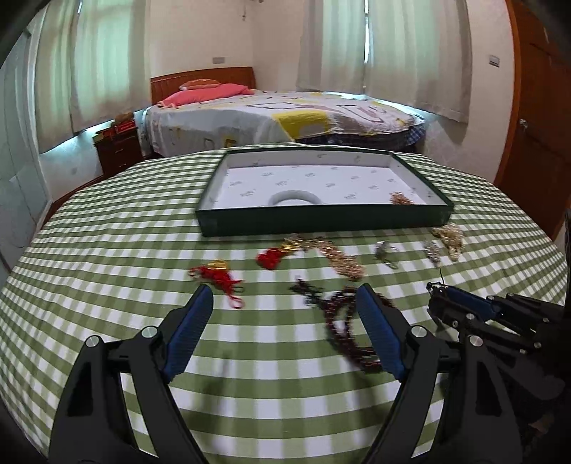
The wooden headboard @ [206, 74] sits 2019 millimeters from the camera.
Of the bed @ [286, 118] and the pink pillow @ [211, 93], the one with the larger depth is the pink pillow.
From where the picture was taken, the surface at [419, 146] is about 1469 millimeters away.
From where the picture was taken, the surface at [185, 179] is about 372 millimeters away.
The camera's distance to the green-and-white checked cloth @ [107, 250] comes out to 216 millimeters.
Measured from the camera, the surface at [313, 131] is 648 millimeters away.
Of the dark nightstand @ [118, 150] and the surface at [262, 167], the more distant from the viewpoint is the dark nightstand @ [118, 150].
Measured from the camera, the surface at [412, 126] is 1227 millimeters away.
